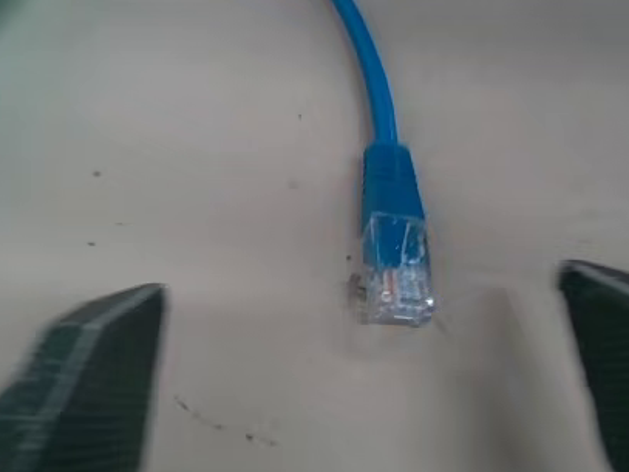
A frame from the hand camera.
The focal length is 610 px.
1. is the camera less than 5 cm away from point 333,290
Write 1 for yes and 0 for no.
0
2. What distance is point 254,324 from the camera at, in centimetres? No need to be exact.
Point 254,324 sits about 11 cm away.
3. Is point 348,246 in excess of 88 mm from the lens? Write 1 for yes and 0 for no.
1
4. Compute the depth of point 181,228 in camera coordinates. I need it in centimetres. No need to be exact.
Roughly 12 cm.
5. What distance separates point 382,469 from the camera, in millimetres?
About 97 mm from the camera.
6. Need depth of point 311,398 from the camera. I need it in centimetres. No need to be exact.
I'd say 10 cm.
